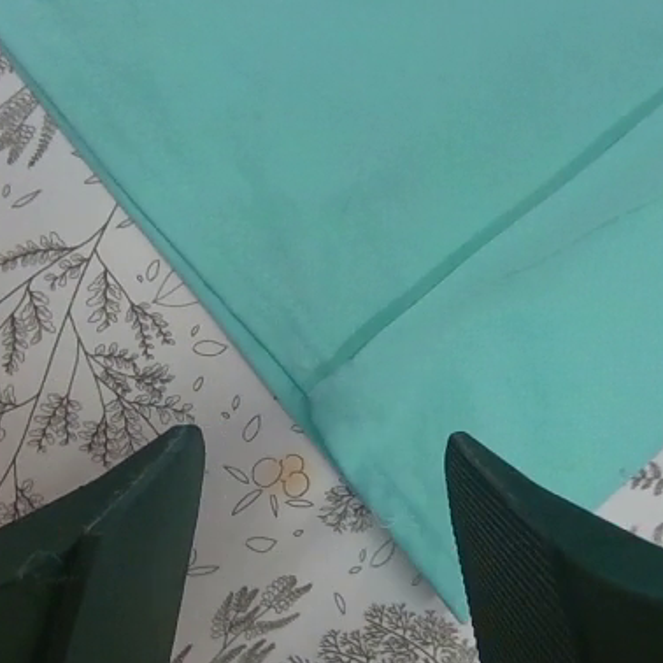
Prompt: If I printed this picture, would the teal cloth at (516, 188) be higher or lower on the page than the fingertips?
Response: higher

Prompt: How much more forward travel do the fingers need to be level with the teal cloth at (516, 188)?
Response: roughly 95 mm

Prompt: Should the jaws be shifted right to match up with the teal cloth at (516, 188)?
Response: yep

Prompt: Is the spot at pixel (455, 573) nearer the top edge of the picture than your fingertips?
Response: nope

